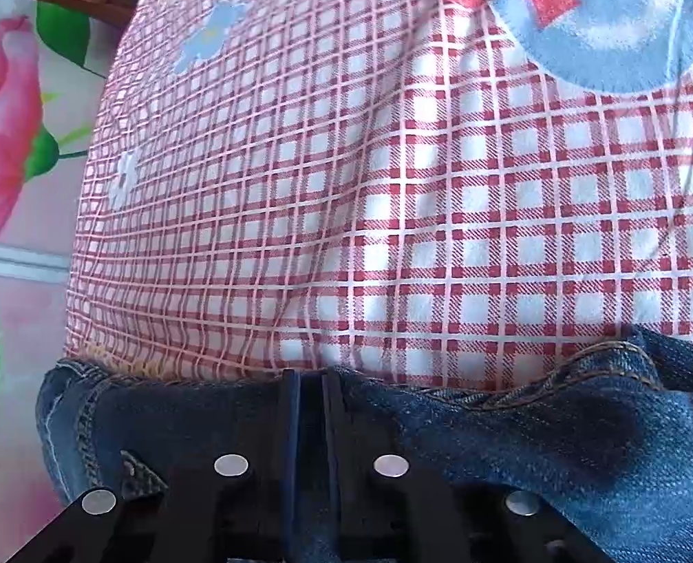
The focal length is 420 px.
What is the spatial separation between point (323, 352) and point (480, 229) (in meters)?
0.065

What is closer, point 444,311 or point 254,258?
point 444,311

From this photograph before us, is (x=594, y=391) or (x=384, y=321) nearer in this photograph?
(x=594, y=391)

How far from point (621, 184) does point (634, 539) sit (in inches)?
3.49

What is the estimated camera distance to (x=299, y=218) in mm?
158

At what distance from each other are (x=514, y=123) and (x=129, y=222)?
0.226 m

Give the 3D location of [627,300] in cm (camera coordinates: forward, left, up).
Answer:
(9.2, -7.2, -0.5)

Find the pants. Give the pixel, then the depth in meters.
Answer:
[621, 472], 0.075 meters

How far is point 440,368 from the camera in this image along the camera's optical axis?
11.9cm

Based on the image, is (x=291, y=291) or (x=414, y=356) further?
(x=291, y=291)

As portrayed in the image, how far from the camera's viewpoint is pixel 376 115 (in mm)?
142

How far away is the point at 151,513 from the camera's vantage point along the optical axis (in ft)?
0.214

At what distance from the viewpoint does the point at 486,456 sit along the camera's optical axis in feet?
0.304

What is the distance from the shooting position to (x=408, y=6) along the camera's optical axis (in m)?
0.140

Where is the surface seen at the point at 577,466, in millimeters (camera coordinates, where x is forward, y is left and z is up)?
(81, -54, -42)

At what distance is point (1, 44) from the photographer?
0.717 meters

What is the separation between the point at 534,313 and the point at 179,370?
16.0cm

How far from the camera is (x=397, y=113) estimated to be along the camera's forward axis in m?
0.135
